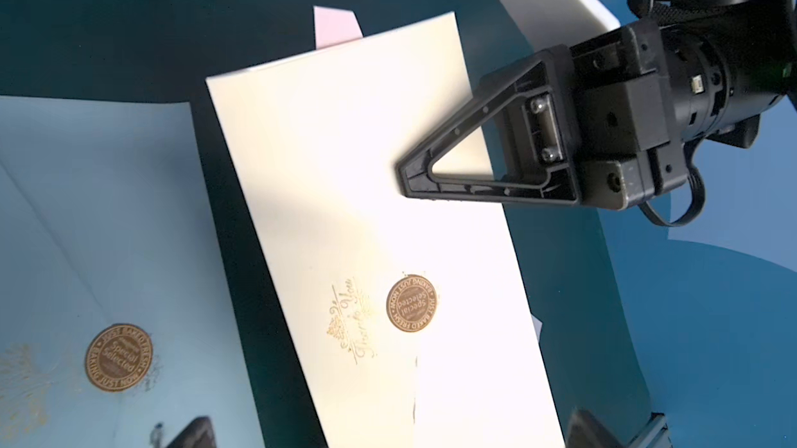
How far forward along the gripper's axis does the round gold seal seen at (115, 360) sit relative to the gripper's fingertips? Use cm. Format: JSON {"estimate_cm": 6.7}
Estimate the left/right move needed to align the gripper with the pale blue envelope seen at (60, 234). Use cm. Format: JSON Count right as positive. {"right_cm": -13.7}
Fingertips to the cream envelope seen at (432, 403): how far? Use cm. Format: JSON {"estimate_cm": 11.0}
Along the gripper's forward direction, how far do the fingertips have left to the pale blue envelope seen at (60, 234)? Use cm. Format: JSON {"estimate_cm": 8.7}
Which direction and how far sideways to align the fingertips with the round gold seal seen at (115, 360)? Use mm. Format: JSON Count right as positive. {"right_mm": -116}
